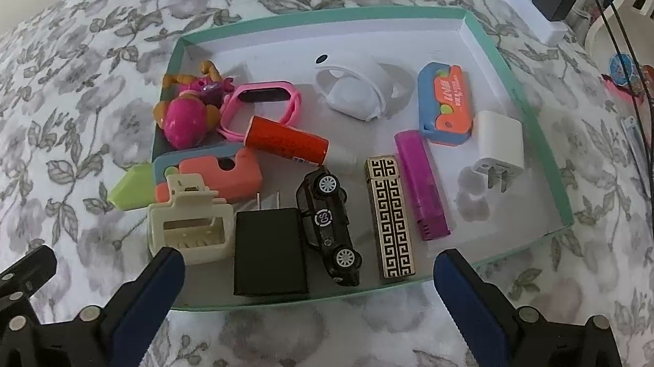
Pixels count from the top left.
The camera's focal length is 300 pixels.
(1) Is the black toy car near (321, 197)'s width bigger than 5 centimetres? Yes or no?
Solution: No
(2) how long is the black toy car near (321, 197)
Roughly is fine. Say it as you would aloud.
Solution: Seven centimetres
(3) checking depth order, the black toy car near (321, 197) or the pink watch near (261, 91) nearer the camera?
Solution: The black toy car
